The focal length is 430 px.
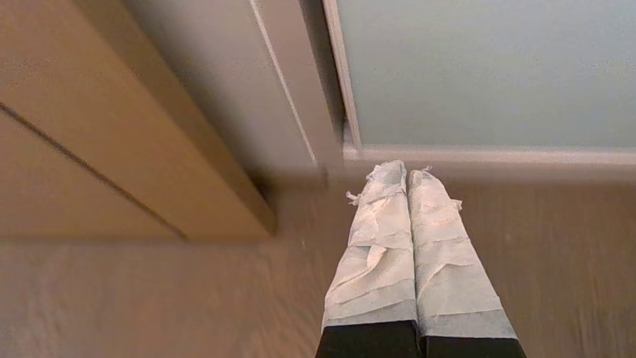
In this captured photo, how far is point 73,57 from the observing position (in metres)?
0.377

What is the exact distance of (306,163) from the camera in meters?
0.718

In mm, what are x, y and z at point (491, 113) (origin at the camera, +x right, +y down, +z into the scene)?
(247, -94, 601)

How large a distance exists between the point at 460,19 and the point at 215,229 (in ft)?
1.570

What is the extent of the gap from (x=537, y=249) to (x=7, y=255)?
91.7cm

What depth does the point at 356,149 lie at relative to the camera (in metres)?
0.725

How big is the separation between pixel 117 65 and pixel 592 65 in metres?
0.510

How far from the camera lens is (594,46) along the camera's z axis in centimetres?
46.9

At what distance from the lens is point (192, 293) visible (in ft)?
2.409

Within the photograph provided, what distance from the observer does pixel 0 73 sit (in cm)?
40.7

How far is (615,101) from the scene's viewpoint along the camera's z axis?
1.794ft

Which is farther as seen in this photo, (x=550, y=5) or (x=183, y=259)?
(x=183, y=259)

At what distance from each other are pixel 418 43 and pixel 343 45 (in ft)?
0.285

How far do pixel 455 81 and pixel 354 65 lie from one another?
0.433 ft

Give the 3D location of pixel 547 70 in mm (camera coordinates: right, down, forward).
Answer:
(281, -134, 512)

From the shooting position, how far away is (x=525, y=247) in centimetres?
67.8

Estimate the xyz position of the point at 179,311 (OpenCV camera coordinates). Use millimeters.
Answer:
(-225, 216, 724)

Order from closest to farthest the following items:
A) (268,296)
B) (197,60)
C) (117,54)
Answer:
(117,54) < (197,60) < (268,296)

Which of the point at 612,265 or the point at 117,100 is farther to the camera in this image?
the point at 612,265

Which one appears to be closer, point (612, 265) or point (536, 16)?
point (536, 16)

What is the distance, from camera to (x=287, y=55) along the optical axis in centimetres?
51.2

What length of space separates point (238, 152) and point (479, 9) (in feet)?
1.347

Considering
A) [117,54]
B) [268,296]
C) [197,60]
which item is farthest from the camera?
[268,296]
